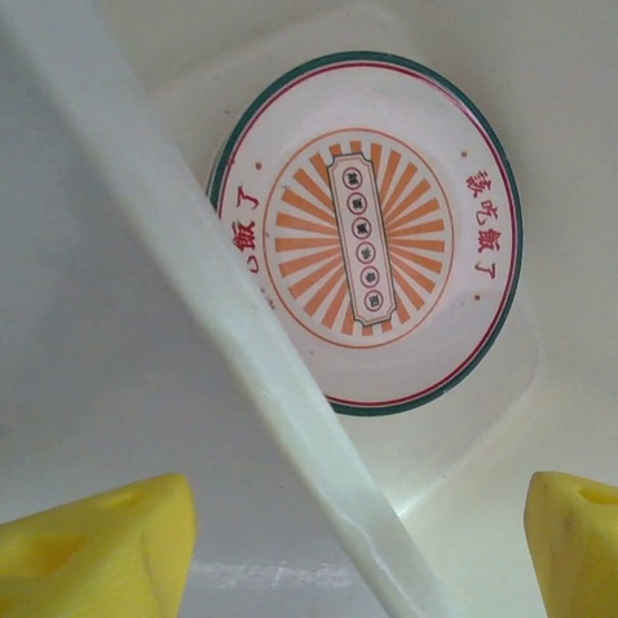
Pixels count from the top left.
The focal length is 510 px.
in-plane offset from the tool axis to the plastic bin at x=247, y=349: Left by 0.02 m; up by 0.03 m
the sunburst plate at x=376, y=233 lateral position vs fingertips: Right by 0.01 m
gripper advance needed to reach the plastic bin: 0.01 m
the sunburst plate depth from viewpoint: 0.27 m
